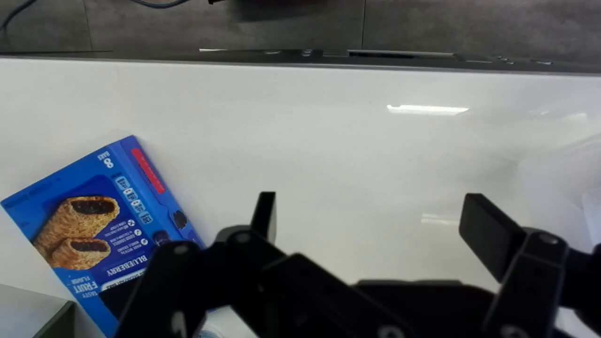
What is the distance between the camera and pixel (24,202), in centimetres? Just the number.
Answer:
33.5
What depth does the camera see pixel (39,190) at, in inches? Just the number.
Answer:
13.0
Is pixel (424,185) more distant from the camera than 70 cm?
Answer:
No
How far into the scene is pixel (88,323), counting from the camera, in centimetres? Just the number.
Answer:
44.4
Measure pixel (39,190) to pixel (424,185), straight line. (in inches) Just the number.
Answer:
14.6
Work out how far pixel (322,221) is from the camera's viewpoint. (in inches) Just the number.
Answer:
14.2
